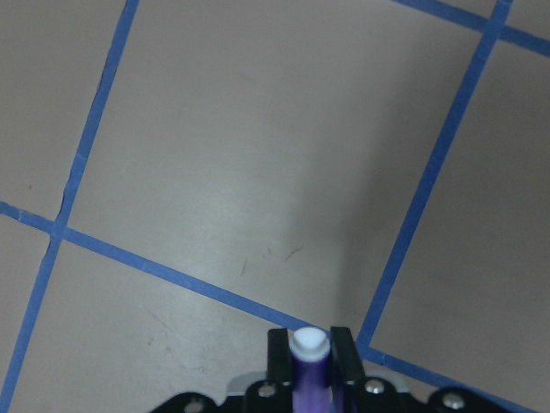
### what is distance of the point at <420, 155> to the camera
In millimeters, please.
288 millimeters

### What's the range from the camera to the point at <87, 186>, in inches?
12.2 inches

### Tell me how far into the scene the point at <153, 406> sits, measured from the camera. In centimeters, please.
32.1 centimeters

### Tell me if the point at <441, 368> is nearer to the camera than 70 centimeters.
Yes

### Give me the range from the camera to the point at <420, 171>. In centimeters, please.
28.9 centimeters

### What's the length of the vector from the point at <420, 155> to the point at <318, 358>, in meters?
0.196 meters

